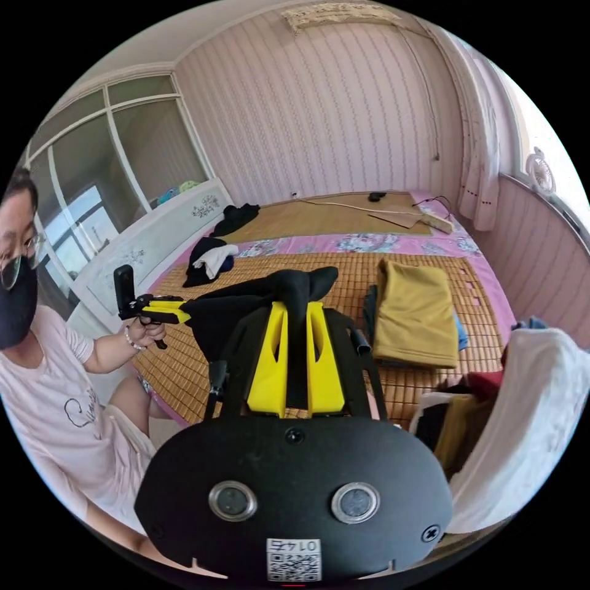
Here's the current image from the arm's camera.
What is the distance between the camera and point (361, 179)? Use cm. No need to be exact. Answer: 129 cm
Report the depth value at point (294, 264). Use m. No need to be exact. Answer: 0.80 m
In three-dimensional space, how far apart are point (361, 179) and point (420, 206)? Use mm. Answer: 658 mm
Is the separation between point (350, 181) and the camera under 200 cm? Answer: Yes
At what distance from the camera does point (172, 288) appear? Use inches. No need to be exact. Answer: 40 in
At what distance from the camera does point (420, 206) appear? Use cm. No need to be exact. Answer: 91 cm
